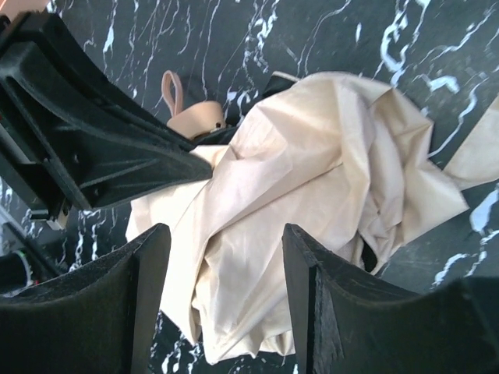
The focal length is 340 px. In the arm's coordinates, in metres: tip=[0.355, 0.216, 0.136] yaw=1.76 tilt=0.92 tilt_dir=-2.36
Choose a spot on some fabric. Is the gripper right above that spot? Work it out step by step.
Fabric: pixel (323, 167)
Going straight down, the gripper lands at: (283, 209)
Gap right in the image ≈ 0.016 m
Gap up in the image ≈ 0.023 m
Image right, in the arm's axes = (cos(yaw), sin(yaw)) = (cos(1.76), sin(1.76)) = (-0.188, 0.982)
Image up, in the arm's axes = (-sin(yaw), cos(yaw)) = (-0.982, -0.188)
Move = gap right * image right + gap up * image up = 0.016 * (-0.188, 0.982) + 0.023 * (-0.982, -0.188) = (-0.026, 0.011) m
Goal = tip + move = (0.355, 0.216) + (-0.026, 0.011) = (0.329, 0.227) m
Length of the move = sqrt((-0.026)^2 + 0.011^2) = 0.028 m
Lined up (within 0.02 m)? 0.028 >= 0.02, so no
